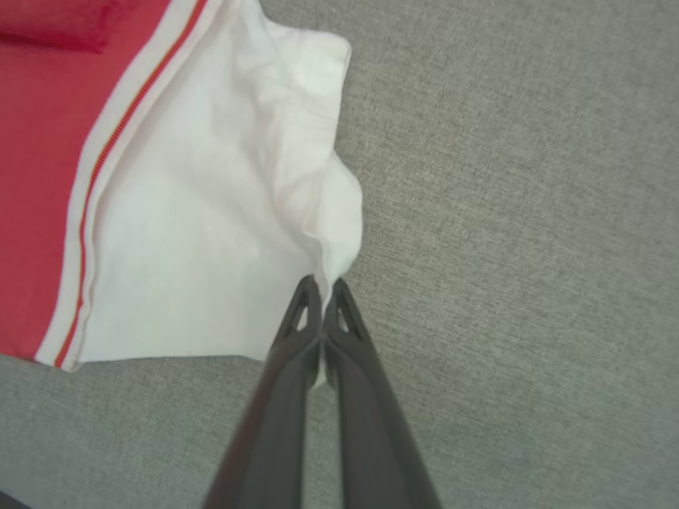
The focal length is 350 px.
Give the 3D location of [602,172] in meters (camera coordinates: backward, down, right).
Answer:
(-0.138, -0.031, 0.099)

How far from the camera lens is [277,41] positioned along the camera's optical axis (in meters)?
0.125

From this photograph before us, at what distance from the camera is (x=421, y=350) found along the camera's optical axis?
0.443ft

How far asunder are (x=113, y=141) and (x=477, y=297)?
0.491ft

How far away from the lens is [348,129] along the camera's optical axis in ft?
0.433

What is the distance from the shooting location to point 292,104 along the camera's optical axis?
120mm

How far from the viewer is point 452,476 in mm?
138

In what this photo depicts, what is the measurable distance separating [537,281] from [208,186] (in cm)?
12.9

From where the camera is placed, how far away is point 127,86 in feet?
0.404

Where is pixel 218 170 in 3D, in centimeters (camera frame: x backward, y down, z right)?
(-12.6, -3.1, -4.5)

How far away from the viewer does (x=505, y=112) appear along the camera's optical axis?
136mm

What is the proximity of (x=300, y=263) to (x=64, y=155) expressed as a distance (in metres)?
0.103

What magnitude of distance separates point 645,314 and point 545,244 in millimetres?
48

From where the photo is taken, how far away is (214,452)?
0.452 ft

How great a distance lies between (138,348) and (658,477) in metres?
0.212

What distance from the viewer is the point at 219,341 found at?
0.134 meters

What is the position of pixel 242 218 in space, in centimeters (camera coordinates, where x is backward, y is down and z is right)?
(-12.7, -1.3, -3.6)

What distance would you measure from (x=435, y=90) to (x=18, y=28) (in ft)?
0.538
